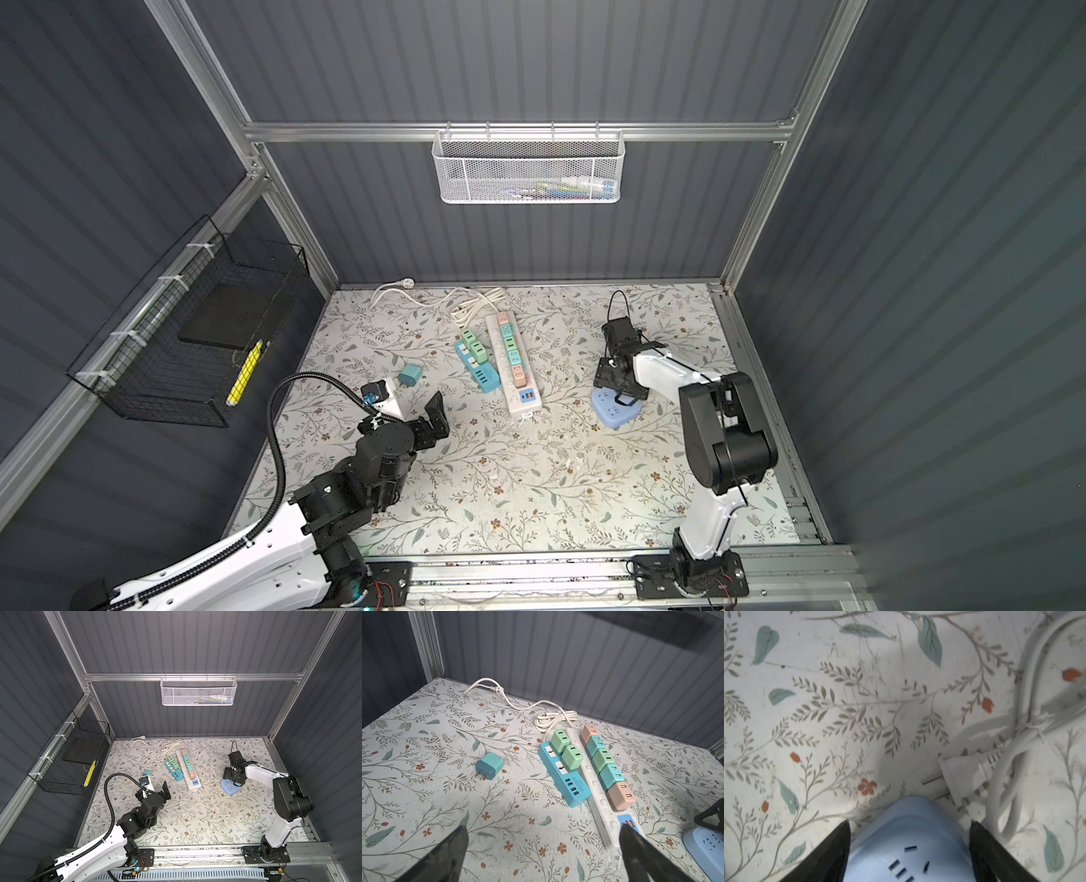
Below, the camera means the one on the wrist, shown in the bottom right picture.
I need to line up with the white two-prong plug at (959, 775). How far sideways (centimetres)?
3.9 cm to the right
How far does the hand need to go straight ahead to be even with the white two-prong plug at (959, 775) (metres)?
roughly 0.030 m
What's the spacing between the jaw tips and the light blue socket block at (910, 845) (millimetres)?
roughly 8 mm
